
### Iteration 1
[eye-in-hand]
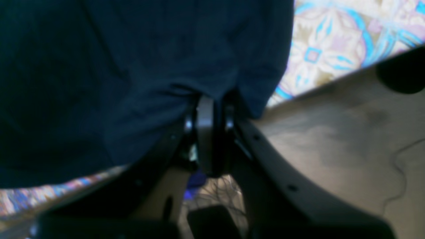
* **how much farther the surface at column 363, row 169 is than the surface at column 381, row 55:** 62.0 cm.
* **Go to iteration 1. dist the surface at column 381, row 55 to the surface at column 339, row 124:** 74.7 cm.
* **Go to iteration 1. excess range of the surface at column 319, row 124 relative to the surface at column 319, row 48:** 63.7 cm.

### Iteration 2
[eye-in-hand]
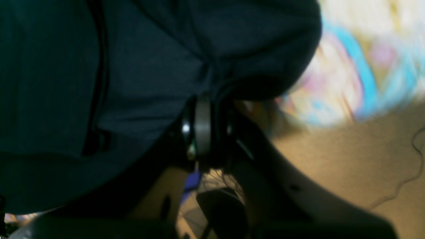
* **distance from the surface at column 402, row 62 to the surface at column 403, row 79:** 0.8 cm.
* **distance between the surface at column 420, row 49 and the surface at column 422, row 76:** 1.2 cm.
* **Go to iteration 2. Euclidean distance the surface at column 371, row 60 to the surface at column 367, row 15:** 2.0 cm.
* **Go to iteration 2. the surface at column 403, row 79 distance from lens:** 8.0 cm.
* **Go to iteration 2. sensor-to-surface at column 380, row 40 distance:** 7.9 cm.
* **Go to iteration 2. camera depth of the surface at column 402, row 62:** 7.8 cm.
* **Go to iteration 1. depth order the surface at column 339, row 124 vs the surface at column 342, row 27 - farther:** The surface at column 339, row 124.
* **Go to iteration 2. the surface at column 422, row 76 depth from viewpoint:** 7.7 cm.
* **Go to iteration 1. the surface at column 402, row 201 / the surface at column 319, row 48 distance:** 98.9 cm.
